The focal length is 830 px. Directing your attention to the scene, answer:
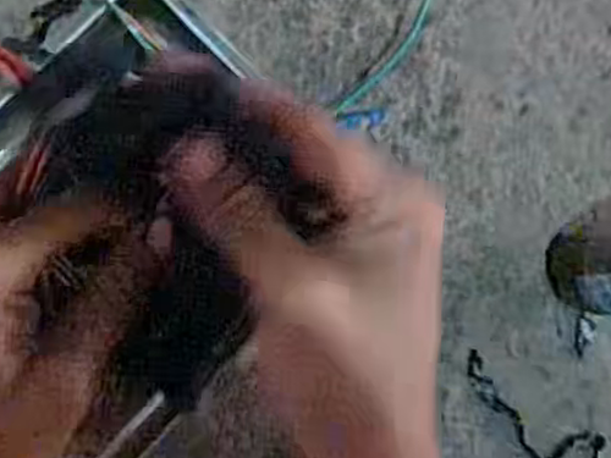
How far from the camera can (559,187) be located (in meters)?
0.704

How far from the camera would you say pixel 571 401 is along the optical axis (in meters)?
0.698

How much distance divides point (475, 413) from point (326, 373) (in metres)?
0.429

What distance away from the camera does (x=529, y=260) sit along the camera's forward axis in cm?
68.9

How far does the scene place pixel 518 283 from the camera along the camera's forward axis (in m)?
0.685

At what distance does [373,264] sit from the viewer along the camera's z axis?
275mm

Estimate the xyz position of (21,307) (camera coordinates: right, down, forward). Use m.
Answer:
(-0.093, 0.025, 0.267)

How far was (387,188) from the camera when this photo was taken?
273 mm

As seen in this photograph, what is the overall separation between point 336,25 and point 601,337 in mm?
321

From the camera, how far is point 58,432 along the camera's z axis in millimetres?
271

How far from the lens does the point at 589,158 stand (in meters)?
0.714

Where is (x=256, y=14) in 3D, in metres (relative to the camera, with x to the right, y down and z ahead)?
(-0.040, -0.171, 0.643)

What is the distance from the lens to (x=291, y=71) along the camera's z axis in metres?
0.649

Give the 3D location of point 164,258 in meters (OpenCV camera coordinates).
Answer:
(-0.049, 0.010, 0.285)

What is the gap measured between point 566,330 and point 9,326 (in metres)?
0.525
